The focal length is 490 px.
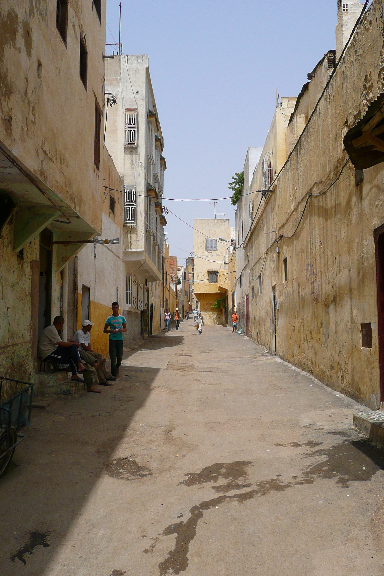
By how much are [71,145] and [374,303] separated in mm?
5430

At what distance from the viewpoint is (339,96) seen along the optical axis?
8.26 m

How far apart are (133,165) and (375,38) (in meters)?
13.8

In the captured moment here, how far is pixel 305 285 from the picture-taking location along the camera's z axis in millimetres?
11380

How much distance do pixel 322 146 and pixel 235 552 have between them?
7.88 m

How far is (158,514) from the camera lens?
4286 mm

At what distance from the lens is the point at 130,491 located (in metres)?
4.83

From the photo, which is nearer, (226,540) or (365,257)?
(226,540)

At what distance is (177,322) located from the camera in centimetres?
4029

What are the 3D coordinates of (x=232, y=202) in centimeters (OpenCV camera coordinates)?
(317, -662, 3746)

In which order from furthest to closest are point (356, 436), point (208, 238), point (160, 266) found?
point (208, 238) > point (160, 266) > point (356, 436)

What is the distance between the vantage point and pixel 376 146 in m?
4.49

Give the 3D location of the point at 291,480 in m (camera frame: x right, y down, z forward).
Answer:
(0.98, 1.89, 4.82)

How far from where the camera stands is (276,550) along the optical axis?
139 inches

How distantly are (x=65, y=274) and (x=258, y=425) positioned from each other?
578 cm

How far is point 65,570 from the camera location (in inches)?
135

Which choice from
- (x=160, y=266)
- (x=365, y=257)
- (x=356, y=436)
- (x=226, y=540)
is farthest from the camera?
(x=160, y=266)

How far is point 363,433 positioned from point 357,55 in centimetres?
551

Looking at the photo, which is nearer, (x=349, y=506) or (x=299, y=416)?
(x=349, y=506)

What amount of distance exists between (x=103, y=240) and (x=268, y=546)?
11224 mm

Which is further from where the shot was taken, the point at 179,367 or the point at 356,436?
the point at 179,367

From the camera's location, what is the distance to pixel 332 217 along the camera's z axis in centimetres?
873

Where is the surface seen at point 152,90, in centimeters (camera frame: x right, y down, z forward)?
(-187, -924, 2256)
